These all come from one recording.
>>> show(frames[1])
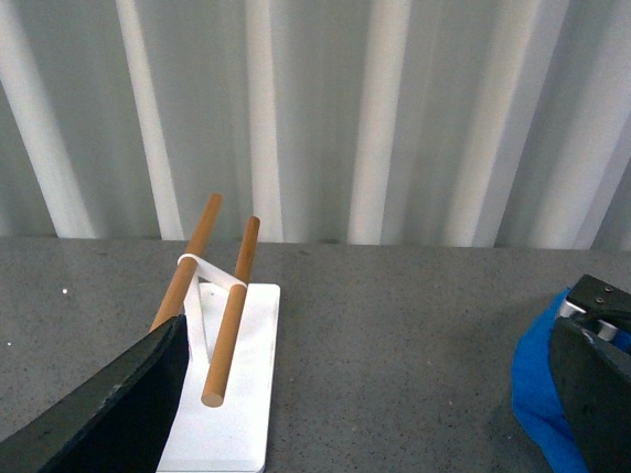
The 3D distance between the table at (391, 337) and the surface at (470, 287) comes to 16.1 centimeters.
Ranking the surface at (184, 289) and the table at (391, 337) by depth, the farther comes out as the table at (391, 337).
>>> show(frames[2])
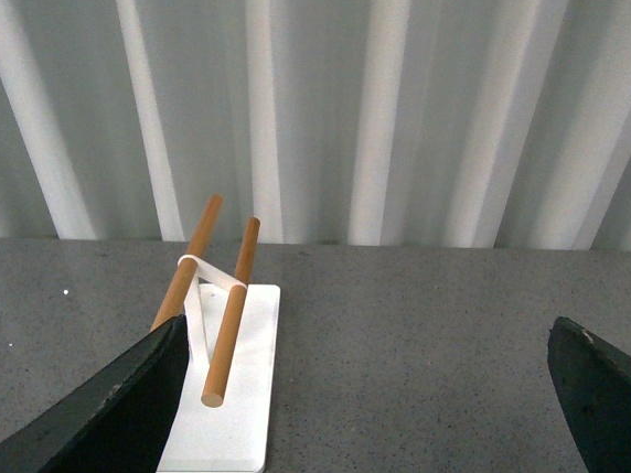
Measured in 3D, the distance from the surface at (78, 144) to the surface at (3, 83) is 10.5 centimeters.
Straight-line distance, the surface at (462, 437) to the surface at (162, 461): 26.6 centimeters.
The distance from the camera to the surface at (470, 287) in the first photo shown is 60.1 centimeters.
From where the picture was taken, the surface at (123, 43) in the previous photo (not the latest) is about 54.0 centimeters away.
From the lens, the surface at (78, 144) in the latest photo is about 61.0 centimeters away.
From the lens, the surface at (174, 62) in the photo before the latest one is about 54.5 centimeters away.
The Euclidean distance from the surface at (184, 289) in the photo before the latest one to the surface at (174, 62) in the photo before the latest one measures 32.6 centimeters.
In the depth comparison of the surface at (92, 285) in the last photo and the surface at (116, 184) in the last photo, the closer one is the surface at (92, 285) in the last photo.
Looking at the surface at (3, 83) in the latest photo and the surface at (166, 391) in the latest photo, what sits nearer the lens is the surface at (166, 391) in the latest photo.
